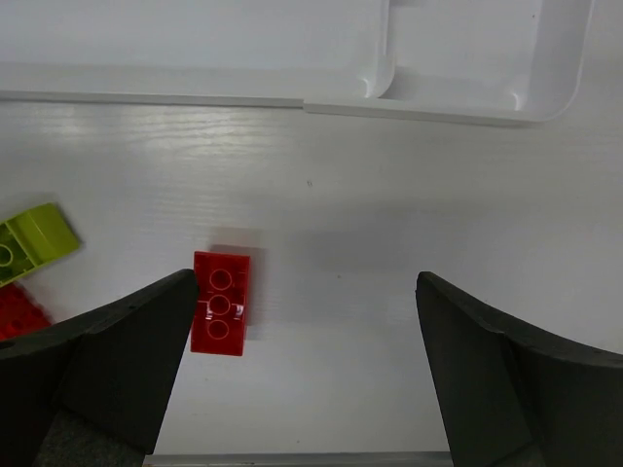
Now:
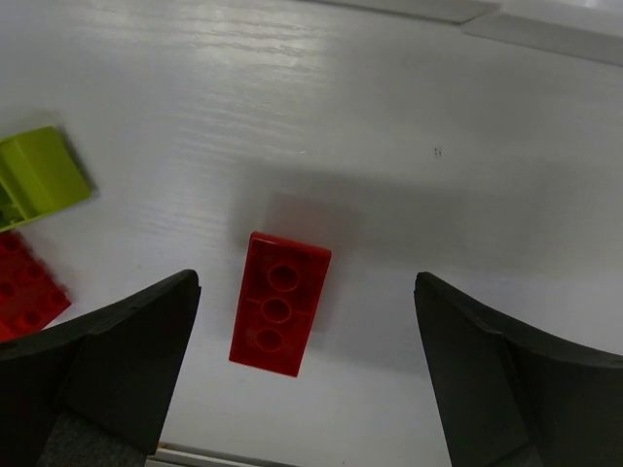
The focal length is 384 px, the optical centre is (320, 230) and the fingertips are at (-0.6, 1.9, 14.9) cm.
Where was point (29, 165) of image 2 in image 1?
[38, 228]
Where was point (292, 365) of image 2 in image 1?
[237, 346]
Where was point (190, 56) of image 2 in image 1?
[144, 146]
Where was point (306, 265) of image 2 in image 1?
[234, 268]
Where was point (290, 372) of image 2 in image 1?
[237, 352]
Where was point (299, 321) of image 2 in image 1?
[236, 311]
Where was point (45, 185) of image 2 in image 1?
[48, 240]
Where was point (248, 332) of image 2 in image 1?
[202, 326]
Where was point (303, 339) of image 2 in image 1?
[241, 324]
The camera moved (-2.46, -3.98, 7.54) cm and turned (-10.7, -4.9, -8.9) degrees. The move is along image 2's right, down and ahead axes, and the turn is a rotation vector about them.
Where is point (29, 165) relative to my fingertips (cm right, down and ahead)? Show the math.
Match in image 1: (38, 228)
Lens distortion: small
Without the rotation = (38, 228) rotated by (10.7, 4.9, 8.9) degrees = (88, 117)
Disparity in x = 88 - 29 = 59 px
Pixels from centre = 88 - 320 = -232 px
Depth = (focal length * move right - pixels from centre * move ahead) / disparity = (384 * (-2.46) - (-232) * 7.54) / 59 = (-944.64 - (-1749.28)) / 59 = 804.64 / 59 = 13.6 cm
Right of the camera ≈ -10.5 cm
Down from the camera ≈ -2.3 cm
From the fingertips = (right, down, depth) - fingertips = (-10.5, -2.3, 13.6) - (-0.6, 1.9, 14.9) = (-9.9, -4.2, -1.3) cm
Between the fingers? no
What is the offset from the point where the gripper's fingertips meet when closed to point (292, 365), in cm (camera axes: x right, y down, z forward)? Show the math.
Match in image 1: (237, 346)
Lens distortion: small
Without the rotation = (237, 346) rotated by (10.7, 4.9, 8.9) degrees = (262, 259)
Disparity in y = 259 - 365 = -106 px
Pixels from centre = 259 - 230 = 29 px
Depth = (focal length * move down - pixels from centre * move ahead) / disparity = (384 * (-3.98) - 29 * 7.54) / (-106) = (-1528.32 - 218.66) / (-106) = -1746.98 / (-106) = 16.5 cm
Right of the camera = (x - centre x) * depth / focal length = (292 - 320) * 16.5 / 384 = -1.2 cm
Down from the camera = (y - centre y) * depth / focal length = (365 - 230) * 16.5 / 384 = 5.8 cm
From the fingertips = (right, down, depth) - fingertips = (-1.2, 5.8, 16.5) - (-0.6, 1.9, 14.9) = (-0.6, 3.9, 1.6) cm
Between the fingers? no
